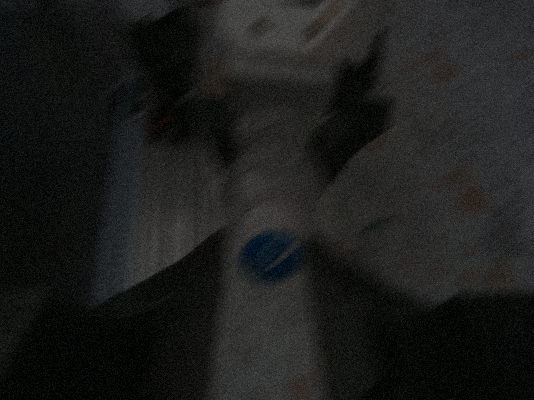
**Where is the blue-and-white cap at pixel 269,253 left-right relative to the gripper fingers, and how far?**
right by 0.2 cm

